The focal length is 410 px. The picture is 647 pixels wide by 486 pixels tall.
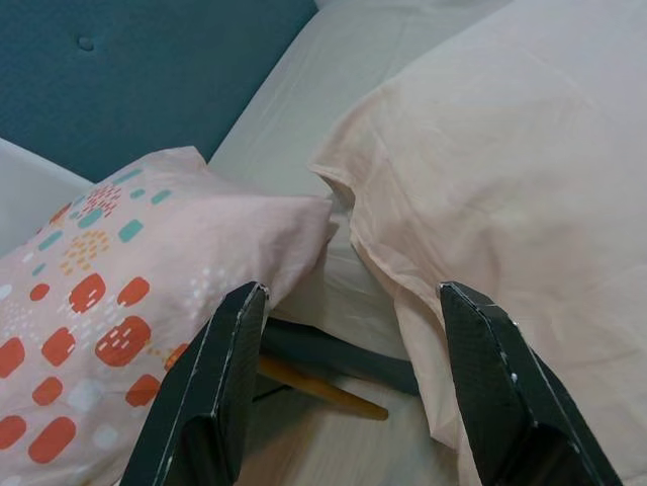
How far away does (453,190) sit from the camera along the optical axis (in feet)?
0.884

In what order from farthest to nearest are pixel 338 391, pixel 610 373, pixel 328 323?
pixel 338 391
pixel 328 323
pixel 610 373

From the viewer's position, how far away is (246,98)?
93.2 centimetres

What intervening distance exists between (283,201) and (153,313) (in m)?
0.163

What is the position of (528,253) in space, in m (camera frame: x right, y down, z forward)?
(0.113, 0.006, 0.228)

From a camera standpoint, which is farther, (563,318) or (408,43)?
(408,43)

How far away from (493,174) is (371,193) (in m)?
0.113

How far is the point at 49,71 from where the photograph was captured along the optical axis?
2.120 ft

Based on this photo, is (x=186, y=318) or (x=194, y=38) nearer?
(x=186, y=318)

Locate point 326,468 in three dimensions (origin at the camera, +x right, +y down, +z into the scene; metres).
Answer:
(0.005, 0.417, 0.763)

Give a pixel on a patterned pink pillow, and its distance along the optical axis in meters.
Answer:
(112, 295), 0.364 meters

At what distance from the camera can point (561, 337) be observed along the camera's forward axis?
0.695ft

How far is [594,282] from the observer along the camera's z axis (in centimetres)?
20.1

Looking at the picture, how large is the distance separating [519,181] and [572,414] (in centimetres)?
19.2

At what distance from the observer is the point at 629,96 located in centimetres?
21.0

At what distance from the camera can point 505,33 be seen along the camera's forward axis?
0.282m

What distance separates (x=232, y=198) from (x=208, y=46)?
582 mm

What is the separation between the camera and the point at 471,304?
94 mm
